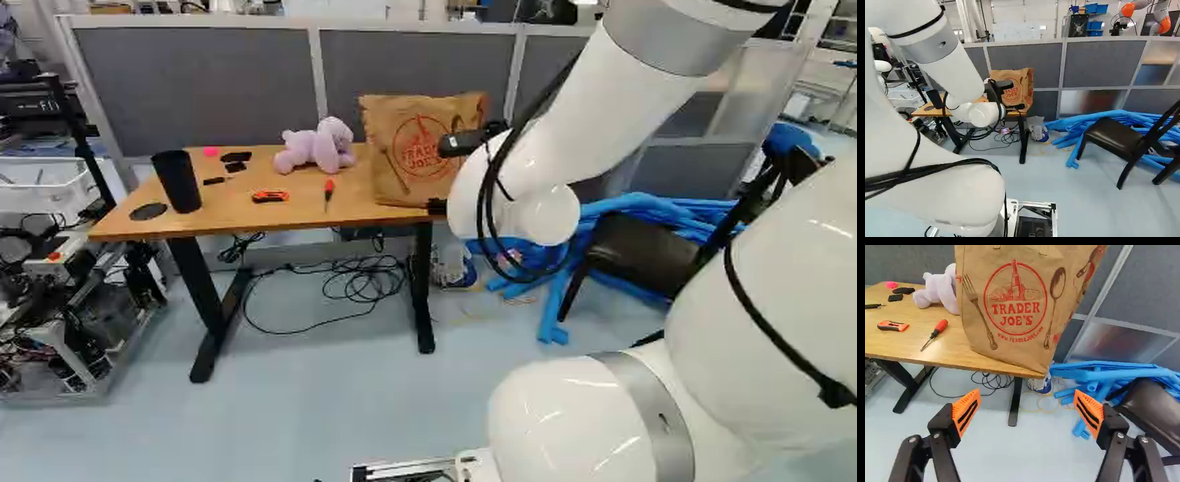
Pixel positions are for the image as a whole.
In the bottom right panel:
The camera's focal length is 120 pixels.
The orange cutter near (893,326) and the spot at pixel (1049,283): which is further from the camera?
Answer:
orange cutter near (893,326)
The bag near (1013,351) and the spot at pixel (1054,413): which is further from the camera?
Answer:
spot at pixel (1054,413)
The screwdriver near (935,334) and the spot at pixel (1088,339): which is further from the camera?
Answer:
spot at pixel (1088,339)
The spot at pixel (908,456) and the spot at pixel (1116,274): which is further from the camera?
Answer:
spot at pixel (1116,274)
